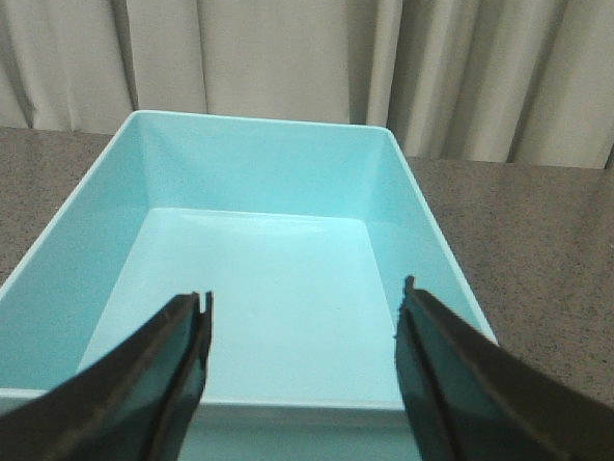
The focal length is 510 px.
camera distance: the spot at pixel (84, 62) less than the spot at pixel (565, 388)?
No

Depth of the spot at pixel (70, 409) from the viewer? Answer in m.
0.070

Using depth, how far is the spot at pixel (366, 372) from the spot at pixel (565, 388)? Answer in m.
0.292

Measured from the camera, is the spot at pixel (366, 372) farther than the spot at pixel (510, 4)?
No

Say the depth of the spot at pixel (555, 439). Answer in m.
0.064

